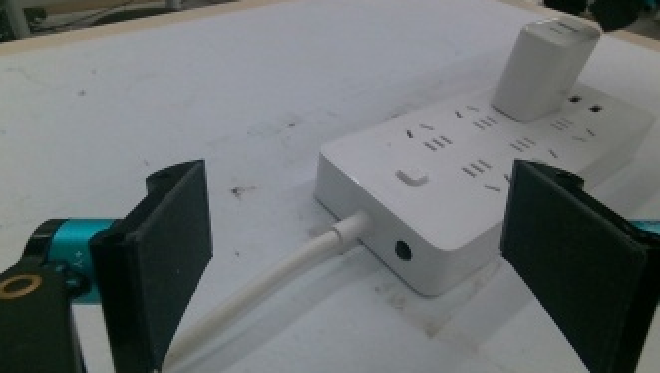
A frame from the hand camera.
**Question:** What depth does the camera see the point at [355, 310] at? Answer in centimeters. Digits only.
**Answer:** 18.0

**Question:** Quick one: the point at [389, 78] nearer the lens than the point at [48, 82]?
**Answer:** No

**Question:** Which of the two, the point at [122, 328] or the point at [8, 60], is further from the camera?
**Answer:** point at [8, 60]

